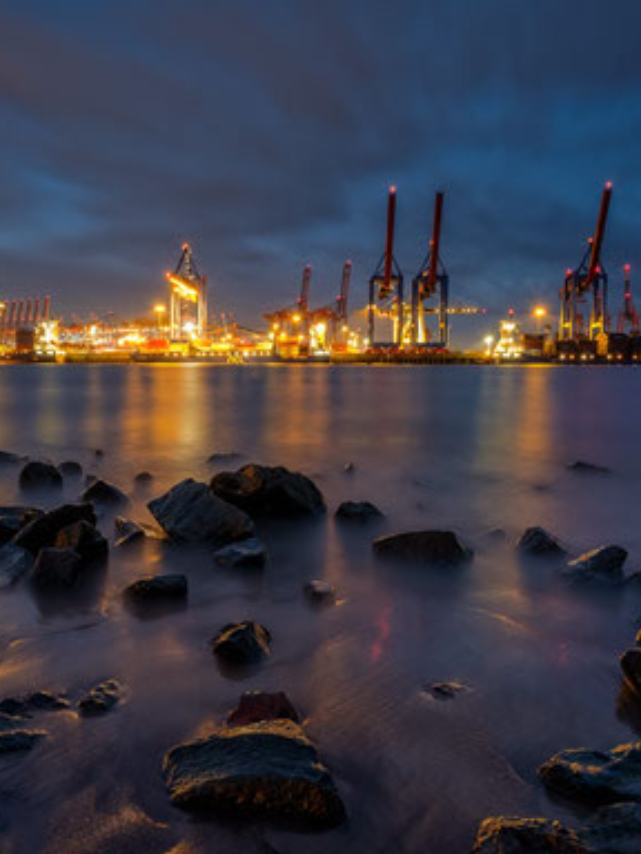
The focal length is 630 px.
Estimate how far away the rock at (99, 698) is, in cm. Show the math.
Endpoints: (77, 712), (120, 687)
Physical span ≈ 23.0 cm
Apparent span = √((120 - 77)² + (712 - 687)²) = 50 px
Depth = focal length × physical span / apparent span = 630 × 23.0 / 50 = 289.8 cm
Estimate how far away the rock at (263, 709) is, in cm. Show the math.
Endpoints: (225, 718), (300, 714)
Physical span ≈ 32.6 cm
Apparent span = √((300 - 225)² + (718 - 714)²) = 75 px
Depth = focal length × physical span / apparent span = 630 × 32.6 / 75 = 273.8 cm
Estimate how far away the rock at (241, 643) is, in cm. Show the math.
Endpoints: (211, 643), (271, 642)
Physical span ≈ 32.0 cm
Apparent span = √((271 - 211)² + (643 - 642)²) = 60 px
Depth = focal length × physical span / apparent span = 630 × 32.0 / 60 = 336.0 cm
